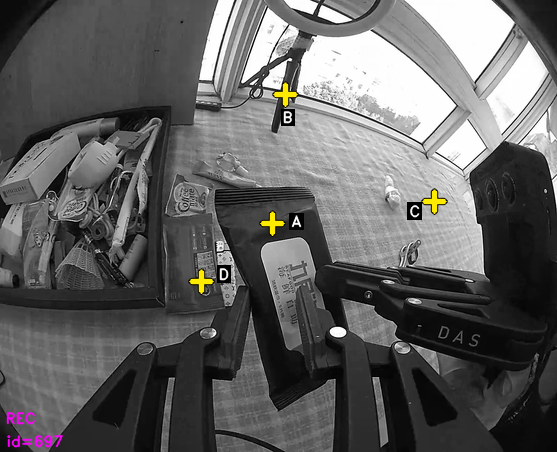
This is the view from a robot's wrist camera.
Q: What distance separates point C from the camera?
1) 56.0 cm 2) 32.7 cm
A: 1)
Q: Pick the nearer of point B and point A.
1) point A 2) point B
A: 1)
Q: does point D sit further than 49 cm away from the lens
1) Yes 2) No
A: 2)
